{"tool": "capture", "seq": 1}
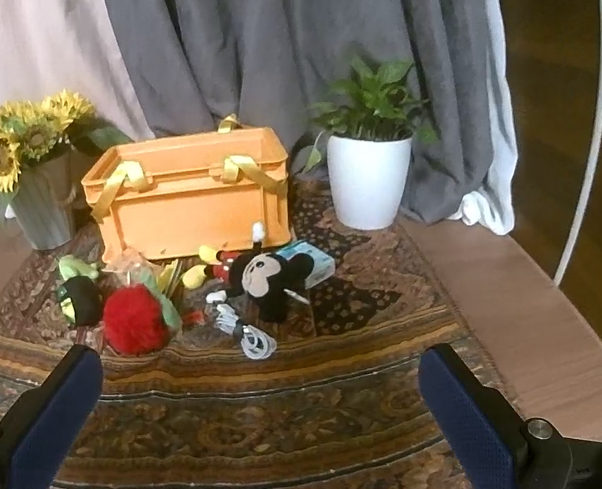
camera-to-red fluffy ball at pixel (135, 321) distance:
37.2 cm
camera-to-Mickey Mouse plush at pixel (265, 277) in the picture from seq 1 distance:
44.2 cm
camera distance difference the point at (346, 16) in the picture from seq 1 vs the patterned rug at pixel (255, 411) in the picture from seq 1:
21.7 cm
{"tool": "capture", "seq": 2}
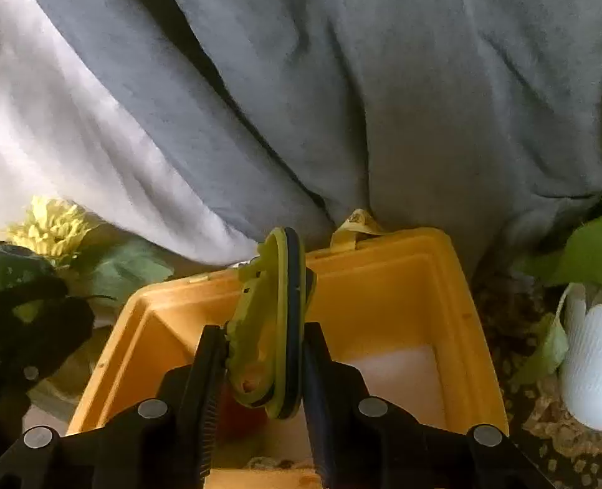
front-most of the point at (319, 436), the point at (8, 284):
the point at (319, 436)
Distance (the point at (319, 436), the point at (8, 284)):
11.9 cm
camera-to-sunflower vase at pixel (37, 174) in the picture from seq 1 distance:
50.3 cm
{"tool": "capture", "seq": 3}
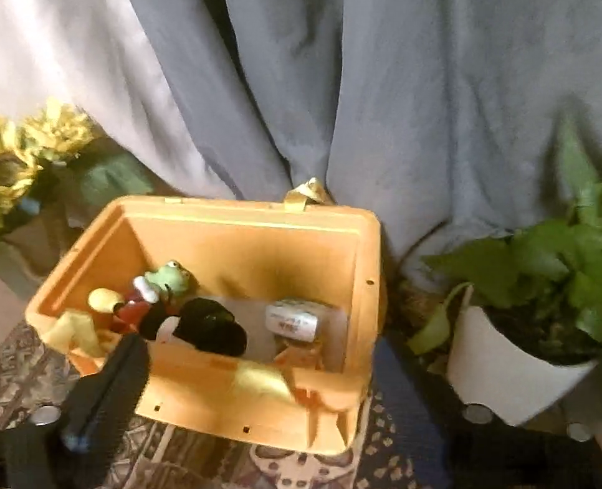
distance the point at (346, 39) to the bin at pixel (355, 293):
19.5 cm
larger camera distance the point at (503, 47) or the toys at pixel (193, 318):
the toys at pixel (193, 318)
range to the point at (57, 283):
30.4 cm
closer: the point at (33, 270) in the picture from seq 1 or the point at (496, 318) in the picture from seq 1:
the point at (496, 318) in the picture from seq 1
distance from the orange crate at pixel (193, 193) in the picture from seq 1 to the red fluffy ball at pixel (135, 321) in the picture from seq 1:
21.1 cm
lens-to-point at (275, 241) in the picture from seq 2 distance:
12.7 cm
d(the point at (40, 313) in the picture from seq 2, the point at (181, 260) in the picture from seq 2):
29.0 cm
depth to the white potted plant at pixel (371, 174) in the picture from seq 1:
57.3 cm
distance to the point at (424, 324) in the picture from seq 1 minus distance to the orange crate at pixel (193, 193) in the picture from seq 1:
-8.0 cm
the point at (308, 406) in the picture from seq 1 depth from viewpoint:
34.2 cm
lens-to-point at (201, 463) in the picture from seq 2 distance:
6.7 cm
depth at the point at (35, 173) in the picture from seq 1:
49.8 cm
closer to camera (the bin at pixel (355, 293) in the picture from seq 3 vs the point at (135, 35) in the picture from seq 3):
the bin at pixel (355, 293) in the picture from seq 3
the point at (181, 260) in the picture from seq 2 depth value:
40.1 cm
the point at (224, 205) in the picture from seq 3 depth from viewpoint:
38.6 cm
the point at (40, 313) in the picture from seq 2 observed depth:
11.3 cm
